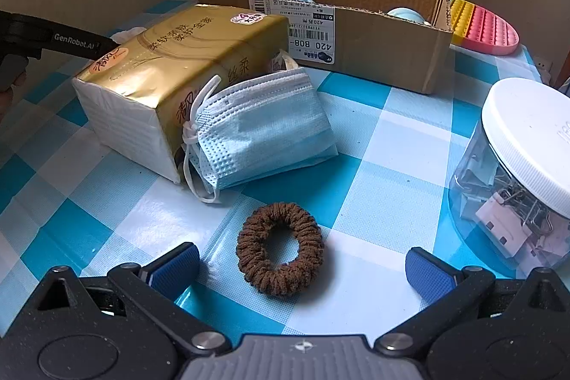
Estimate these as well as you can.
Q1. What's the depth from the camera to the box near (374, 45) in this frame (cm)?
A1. 23.6

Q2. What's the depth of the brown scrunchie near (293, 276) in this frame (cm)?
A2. 13.3

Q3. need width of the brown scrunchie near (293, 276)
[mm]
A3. 40

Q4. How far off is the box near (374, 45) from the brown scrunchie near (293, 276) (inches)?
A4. 7.5

